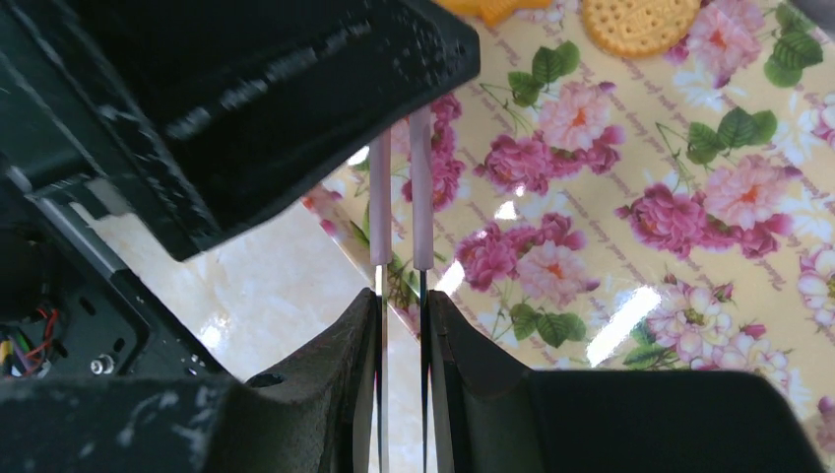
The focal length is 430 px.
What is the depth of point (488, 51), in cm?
21.0
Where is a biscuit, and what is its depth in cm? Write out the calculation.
Pixel: (636, 29)
Edge pixels: (586, 29), (688, 29)
Size in the image = 688 − 586 = 102 px
Physical size ≈ 4.1 cm
Depth = focal length × physical size / size in the image = 430 × 4.1 / 102 = 17.3 cm
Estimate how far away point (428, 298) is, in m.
0.136
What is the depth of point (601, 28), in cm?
18.7
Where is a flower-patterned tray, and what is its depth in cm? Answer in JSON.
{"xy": [636, 172], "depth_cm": 19.7}
